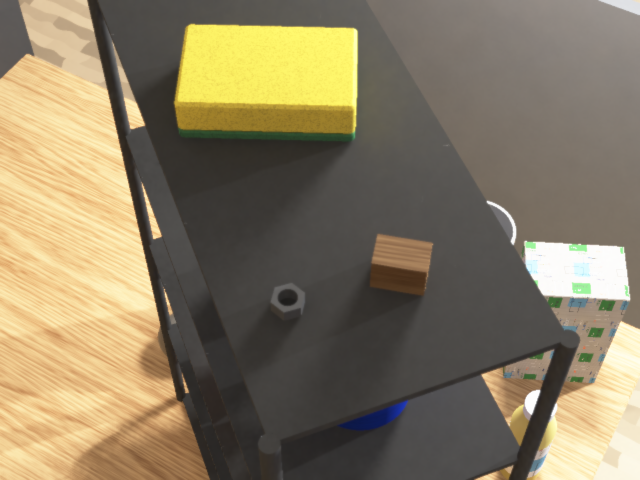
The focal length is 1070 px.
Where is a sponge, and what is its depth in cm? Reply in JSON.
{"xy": [267, 83], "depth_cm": 61.4}
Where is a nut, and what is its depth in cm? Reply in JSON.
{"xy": [287, 293], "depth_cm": 56.0}
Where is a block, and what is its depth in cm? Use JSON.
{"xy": [400, 264], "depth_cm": 54.9}
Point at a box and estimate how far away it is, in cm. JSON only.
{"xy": [577, 303], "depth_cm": 105.8}
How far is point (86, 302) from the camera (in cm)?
124.5
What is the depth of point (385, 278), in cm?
55.8
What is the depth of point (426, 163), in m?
0.617
